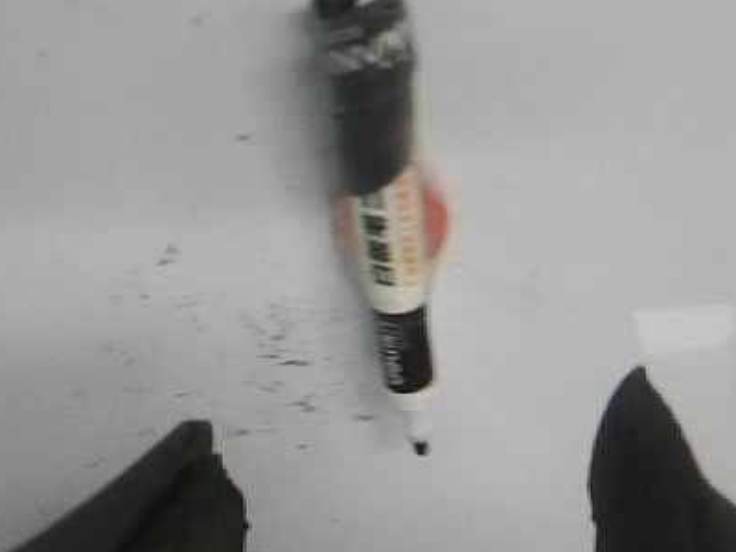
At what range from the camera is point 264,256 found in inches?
9.83

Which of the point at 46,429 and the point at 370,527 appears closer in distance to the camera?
the point at 46,429

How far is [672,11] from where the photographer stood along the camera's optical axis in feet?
0.683

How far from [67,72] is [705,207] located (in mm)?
166

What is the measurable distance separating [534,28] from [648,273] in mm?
82

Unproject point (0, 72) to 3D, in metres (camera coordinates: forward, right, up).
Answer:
(0.218, -0.086, 0.048)

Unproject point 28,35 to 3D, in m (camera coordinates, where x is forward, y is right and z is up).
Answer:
(0.213, -0.077, 0.055)

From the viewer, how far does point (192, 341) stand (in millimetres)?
266

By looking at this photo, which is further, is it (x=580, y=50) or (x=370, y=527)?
(x=370, y=527)

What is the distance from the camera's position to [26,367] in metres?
0.271

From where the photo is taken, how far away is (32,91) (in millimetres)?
221

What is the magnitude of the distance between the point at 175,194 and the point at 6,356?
0.077 m

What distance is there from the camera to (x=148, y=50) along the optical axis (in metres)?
0.215

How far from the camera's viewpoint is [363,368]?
0.273 meters

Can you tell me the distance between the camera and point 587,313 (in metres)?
0.262

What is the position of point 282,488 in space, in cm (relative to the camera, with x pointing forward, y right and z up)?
(30.2, -2.8, -7.1)

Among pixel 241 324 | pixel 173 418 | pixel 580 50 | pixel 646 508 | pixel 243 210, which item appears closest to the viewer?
pixel 646 508

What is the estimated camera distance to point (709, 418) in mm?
286

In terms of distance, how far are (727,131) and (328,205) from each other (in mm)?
105

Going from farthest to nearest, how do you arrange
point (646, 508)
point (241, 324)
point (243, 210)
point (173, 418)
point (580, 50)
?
point (173, 418) → point (241, 324) → point (243, 210) → point (580, 50) → point (646, 508)

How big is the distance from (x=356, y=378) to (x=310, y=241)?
51 millimetres

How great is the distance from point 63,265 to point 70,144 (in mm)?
38

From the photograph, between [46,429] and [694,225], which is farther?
[46,429]
